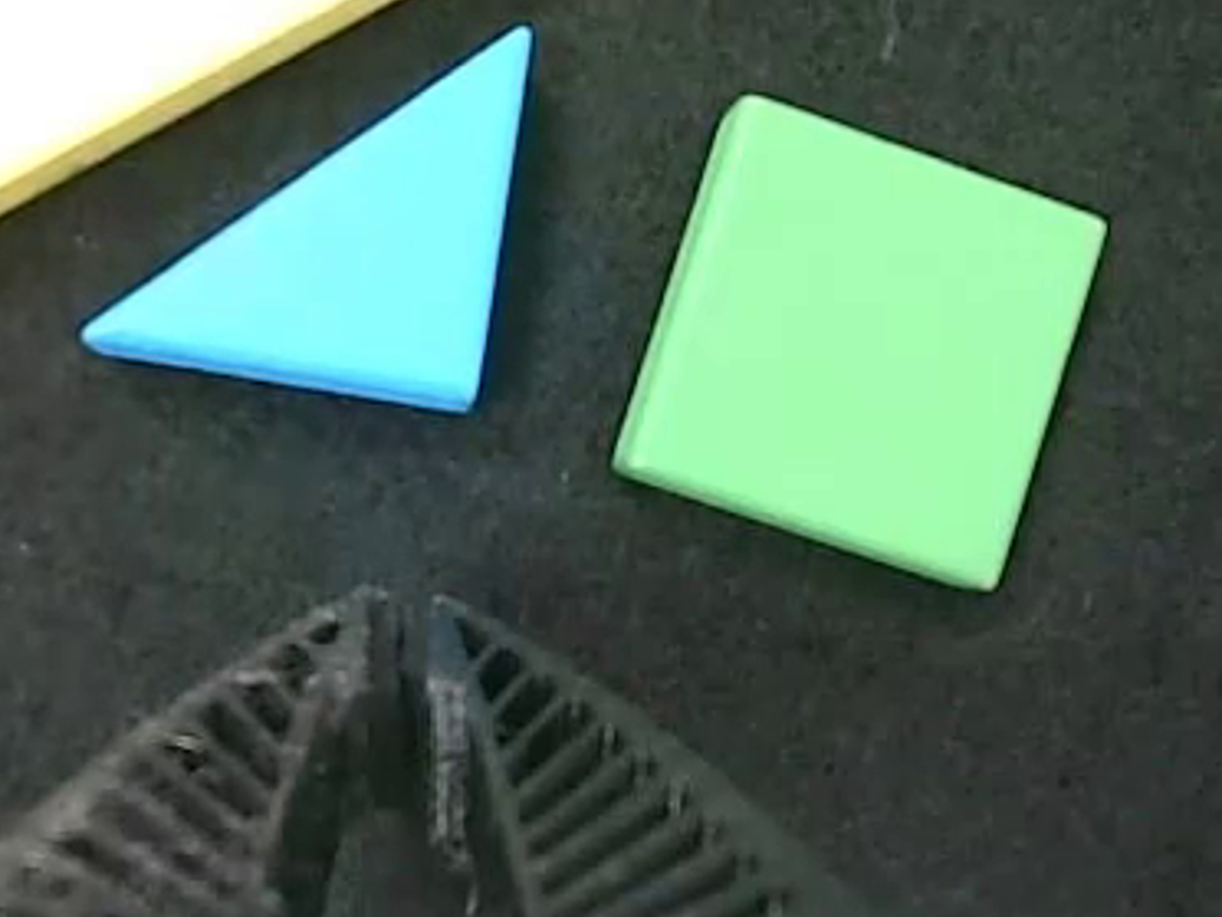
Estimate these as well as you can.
- If we want the small blue triangle at pixel (x=346, y=287) and the green square at pixel (x=872, y=297) less likely to touch, which way should the small blue triangle at pixel (x=346, y=287) be nudged sideways in the picture, left or right?
1: left
2: right
- 1
- In standard image coordinates, is the x value of the small blue triangle at pixel (x=346, y=287) less than half the image width?
1: yes
2: no
- 1
